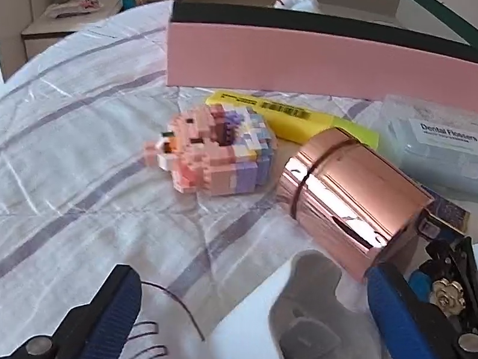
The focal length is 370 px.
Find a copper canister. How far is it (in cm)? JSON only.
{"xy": [357, 206], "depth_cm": 13.2}
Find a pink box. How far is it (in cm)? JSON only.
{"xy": [378, 37], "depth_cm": 23.4}
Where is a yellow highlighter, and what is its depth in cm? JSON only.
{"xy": [291, 121], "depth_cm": 20.6}
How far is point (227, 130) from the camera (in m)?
0.183
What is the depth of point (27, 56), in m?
1.017
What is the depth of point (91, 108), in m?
0.210
